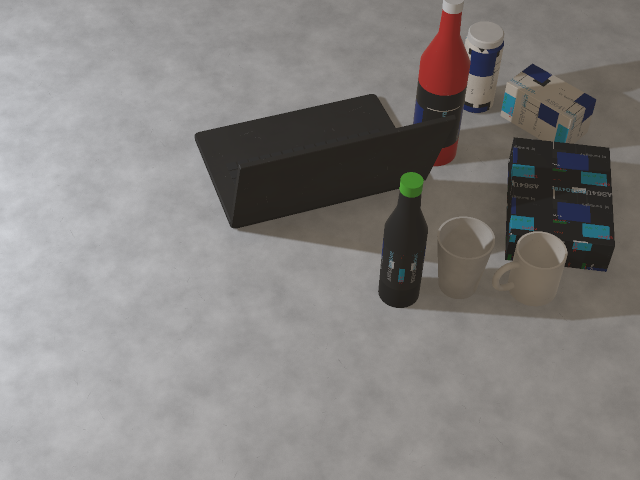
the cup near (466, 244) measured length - 0.1 m
